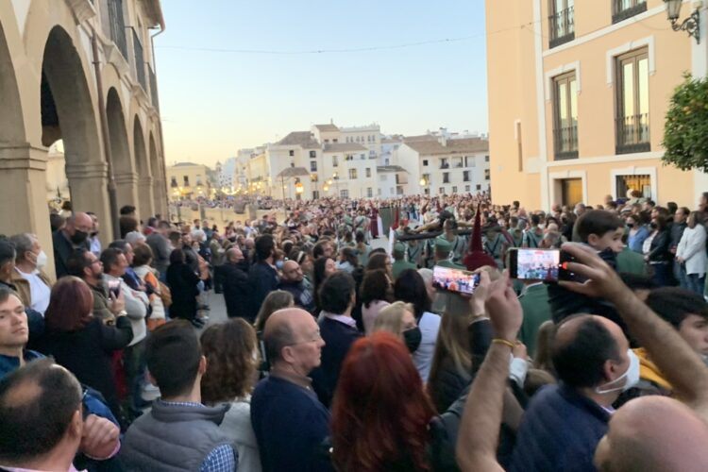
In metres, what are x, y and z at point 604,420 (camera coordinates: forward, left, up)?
(1.96, -0.88, -0.64)

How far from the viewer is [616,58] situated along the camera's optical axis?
16.0 metres

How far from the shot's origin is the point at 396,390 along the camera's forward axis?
1923 mm

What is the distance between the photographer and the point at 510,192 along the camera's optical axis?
73.8 feet

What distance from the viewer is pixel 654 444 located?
1.19 m

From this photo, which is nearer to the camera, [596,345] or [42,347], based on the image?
[596,345]

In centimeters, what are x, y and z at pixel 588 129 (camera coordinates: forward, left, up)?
(1727, -723, 327)

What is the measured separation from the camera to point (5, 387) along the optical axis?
185 centimetres

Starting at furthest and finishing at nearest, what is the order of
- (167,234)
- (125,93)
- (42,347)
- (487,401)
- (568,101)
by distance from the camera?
(568,101) → (125,93) → (167,234) → (42,347) → (487,401)

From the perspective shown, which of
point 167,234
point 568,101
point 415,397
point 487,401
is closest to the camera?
point 487,401

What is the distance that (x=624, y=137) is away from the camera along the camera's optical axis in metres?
16.1

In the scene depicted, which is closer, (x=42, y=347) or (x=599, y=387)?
(x=599, y=387)

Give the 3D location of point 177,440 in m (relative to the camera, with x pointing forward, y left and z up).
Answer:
(2.25, 0.71, -0.82)

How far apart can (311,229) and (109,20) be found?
7.73m

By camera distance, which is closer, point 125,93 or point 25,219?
point 25,219

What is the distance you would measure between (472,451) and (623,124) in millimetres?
16709

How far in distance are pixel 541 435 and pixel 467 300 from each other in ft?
3.00

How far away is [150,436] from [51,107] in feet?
39.2

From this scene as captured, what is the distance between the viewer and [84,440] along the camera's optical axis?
2154 mm

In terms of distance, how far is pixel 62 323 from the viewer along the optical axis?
3.62 meters

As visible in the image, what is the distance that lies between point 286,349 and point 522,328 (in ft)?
7.29

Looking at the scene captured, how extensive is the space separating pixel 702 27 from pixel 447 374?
44.5ft

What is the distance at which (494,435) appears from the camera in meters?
1.64
